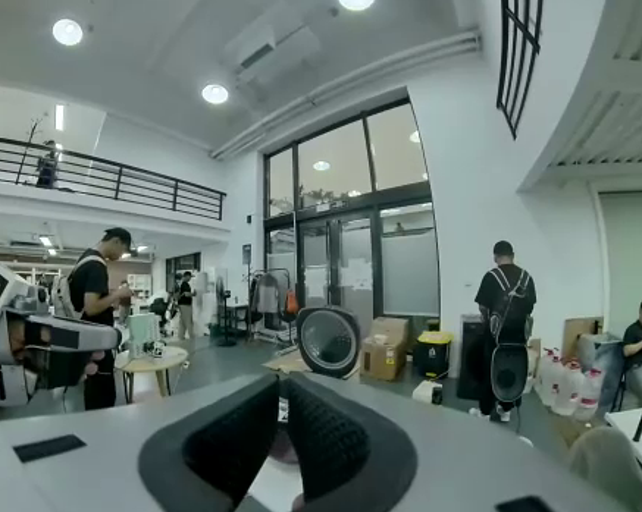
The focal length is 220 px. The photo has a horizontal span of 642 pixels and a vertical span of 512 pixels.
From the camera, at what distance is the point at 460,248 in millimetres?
2844

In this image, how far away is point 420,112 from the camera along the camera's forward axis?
3170 mm

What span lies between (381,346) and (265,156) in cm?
484.4

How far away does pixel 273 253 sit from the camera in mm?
4767

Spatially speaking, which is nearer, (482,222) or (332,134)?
(482,222)

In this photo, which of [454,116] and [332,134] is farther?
[332,134]

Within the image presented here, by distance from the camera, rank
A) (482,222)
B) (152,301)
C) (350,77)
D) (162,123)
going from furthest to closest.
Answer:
(152,301)
(162,123)
(350,77)
(482,222)

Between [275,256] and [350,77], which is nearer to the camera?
[350,77]

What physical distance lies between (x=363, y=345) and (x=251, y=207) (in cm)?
368.2

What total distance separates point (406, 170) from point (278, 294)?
125.41 inches

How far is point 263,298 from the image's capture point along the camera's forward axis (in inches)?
163.96

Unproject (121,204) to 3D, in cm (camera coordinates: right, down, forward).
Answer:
(-346.8, -95.3, 292.1)

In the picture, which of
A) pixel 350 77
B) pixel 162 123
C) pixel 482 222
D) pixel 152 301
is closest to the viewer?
pixel 482 222

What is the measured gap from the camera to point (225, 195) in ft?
17.360

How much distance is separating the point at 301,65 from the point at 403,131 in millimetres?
2264

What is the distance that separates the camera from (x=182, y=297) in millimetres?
4271

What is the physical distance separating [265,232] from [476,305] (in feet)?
13.725

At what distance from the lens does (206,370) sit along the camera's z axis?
2684 mm

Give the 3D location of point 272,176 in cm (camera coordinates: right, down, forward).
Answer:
(-112.1, -190.6, 504.4)

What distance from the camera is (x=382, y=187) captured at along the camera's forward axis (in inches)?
145.78

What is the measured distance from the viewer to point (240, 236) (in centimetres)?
488.1

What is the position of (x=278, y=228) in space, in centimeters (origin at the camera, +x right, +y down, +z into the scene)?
(-92.1, -61.5, 475.2)

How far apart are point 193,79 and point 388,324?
5.495 metres
